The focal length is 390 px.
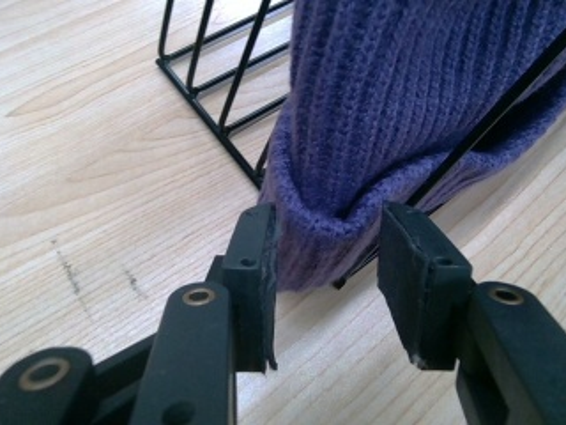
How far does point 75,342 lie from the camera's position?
0.506 ft

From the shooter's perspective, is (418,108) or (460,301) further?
(418,108)

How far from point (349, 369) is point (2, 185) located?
180mm

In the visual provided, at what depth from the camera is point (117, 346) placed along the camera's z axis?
0.506 ft

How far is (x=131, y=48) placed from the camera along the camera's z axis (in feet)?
0.734

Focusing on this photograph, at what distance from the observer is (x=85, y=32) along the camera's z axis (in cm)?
22.8

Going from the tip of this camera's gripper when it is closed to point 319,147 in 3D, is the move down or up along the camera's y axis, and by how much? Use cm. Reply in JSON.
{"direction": "up", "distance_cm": 2.3}

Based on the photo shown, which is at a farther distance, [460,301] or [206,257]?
[206,257]

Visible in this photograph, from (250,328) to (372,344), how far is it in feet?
0.338

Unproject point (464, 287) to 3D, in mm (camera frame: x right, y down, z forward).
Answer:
(31, 13, 66)

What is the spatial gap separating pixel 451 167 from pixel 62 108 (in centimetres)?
19.4

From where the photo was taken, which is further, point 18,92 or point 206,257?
point 18,92

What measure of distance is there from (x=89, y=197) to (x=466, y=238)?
17.8 centimetres

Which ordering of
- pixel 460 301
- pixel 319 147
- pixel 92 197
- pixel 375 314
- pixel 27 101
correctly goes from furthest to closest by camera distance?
pixel 27 101 → pixel 92 197 → pixel 375 314 → pixel 319 147 → pixel 460 301

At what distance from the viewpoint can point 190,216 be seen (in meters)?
0.179

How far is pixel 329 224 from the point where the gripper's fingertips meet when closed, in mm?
16

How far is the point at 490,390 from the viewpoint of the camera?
2.34 inches

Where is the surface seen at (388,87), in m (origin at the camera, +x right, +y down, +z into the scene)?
(0.024, -0.029, 0.087)

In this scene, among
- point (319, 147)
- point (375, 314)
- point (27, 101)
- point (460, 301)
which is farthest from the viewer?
point (27, 101)

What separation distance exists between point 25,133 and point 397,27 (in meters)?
0.196

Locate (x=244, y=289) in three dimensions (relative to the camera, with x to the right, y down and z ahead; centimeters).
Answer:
(-0.7, 1.4, 6.9)

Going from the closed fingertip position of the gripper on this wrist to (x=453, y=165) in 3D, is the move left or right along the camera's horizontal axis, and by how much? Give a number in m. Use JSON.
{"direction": "right", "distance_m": 0.040}

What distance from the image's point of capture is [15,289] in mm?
163

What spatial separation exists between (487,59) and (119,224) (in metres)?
0.157

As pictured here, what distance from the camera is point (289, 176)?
0.095 m

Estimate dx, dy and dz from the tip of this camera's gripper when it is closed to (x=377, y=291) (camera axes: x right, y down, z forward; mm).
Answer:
(29, 27, 53)

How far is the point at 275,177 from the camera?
0.096 metres
